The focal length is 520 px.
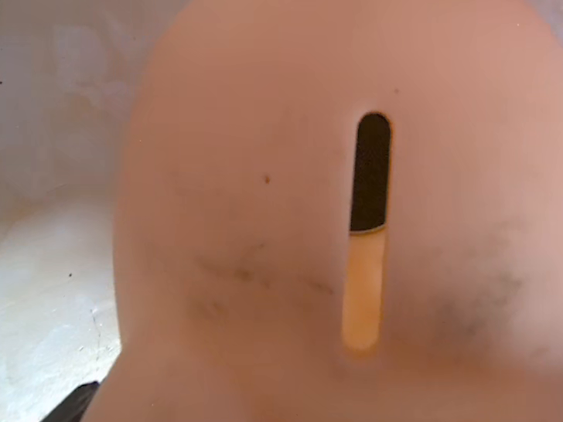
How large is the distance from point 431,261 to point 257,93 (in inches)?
1.30

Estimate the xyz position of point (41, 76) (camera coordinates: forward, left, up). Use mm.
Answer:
(142, 64, 35)

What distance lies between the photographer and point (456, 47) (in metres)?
0.07

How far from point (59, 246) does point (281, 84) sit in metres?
0.10

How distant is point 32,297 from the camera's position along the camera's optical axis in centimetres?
15.2

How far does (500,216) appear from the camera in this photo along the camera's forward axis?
0.07m

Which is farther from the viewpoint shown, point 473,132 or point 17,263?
point 17,263

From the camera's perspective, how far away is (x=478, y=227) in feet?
0.23

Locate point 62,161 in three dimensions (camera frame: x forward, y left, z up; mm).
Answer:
(149, 59, 14)

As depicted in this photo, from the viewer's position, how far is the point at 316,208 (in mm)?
73

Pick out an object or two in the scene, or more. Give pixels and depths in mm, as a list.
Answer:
- peach piggy bank (348, 62): 70 mm

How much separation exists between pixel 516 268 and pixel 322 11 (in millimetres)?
44

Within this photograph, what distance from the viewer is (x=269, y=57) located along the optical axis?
2.86 inches

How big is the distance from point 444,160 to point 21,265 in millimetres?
121

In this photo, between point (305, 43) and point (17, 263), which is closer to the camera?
point (305, 43)

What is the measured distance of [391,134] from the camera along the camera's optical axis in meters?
0.07

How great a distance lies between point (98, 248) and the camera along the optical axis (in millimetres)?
158
